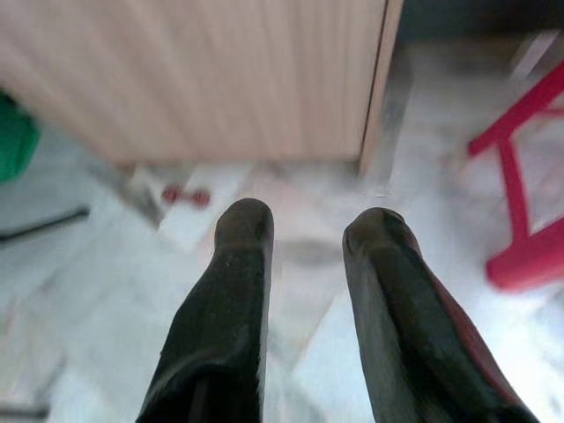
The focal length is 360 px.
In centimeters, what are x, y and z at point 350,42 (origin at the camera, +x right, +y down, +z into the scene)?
(8.0, -20.1, 43.4)

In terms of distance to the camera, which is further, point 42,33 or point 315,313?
point 315,313

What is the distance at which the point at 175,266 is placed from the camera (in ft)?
2.56

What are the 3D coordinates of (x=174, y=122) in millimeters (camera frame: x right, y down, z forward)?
(-190, -150, 622)

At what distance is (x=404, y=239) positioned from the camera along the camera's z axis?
0.08 meters

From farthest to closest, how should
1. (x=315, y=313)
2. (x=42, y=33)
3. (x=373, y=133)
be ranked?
(x=315, y=313), (x=373, y=133), (x=42, y=33)

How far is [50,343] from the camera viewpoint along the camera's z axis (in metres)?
0.78

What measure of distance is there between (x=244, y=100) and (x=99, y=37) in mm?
204

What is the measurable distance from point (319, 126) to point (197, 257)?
384mm

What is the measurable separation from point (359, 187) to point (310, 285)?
0.796 ft

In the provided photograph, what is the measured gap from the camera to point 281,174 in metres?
0.83

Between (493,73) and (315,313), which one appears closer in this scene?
(315,313)

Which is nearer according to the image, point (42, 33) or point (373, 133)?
point (42, 33)

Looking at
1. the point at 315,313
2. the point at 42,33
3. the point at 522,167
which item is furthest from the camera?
the point at 522,167

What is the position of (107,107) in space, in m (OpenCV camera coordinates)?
(-0.289, -0.166, 0.587)

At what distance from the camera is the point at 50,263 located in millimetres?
830

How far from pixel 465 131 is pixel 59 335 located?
1.01 meters

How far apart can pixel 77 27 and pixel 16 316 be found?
2.270ft

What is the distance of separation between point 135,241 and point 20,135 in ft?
1.37

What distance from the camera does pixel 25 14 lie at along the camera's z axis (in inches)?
16.48

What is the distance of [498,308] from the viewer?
66.2 centimetres

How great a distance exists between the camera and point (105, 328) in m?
0.77

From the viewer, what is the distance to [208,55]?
46.5cm
